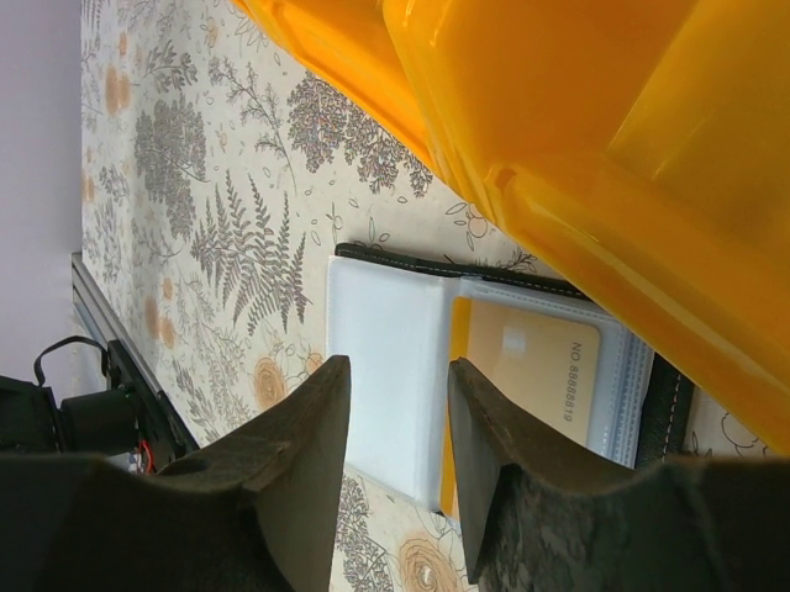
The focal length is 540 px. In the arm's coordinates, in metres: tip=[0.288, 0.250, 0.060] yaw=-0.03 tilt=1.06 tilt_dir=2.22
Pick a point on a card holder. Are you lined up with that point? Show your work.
Card holder: at (420, 311)
Going straight down, the gripper lands at: (496, 345)
Offset right in the picture ~ -0.034 m
Offset up in the picture ~ 0.008 m
Picture right, in the arm's axes = (cos(yaw), sin(yaw)) = (cos(-0.03), sin(-0.03)) = (1.000, -0.030)
Picture up, in the arm's axes = (-sin(yaw), cos(yaw)) = (0.030, 1.000)
Move = offset right * picture right + offset up * picture up = -0.034 * (1.000, -0.030) + 0.008 * (0.030, 1.000) = (-0.034, 0.009) m
New position = tip + move = (0.288, 0.250) + (-0.034, 0.009) = (0.254, 0.259) m
Length of the move = sqrt((-0.034)**2 + 0.009**2) = 0.035 m
Lined up (within 0.02 m)? 0.035 >= 0.02, so no
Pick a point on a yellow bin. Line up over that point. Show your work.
Yellow bin: at (678, 136)
Going straight down, the gripper lands at: (496, 345)
Offset right in the picture ~ 0.051 m
Offset up in the picture ~ 0.062 m
Picture right, in the arm's axes = (cos(yaw), sin(yaw)) = (cos(-0.03), sin(-0.03)) = (1.000, -0.030)
Picture up, in the arm's axes = (-sin(yaw), cos(yaw)) = (0.030, 1.000)
Move = offset right * picture right + offset up * picture up = 0.051 * (1.000, -0.030) + 0.062 * (0.030, 1.000) = (0.053, 0.060) m
New position = tip + move = (0.288, 0.250) + (0.053, 0.060) = (0.341, 0.310) m
Length of the move = sqrt(0.053**2 + 0.060**2) = 0.080 m
Lined up already (within 0.02 m)? 0.080 >= 0.02, so no
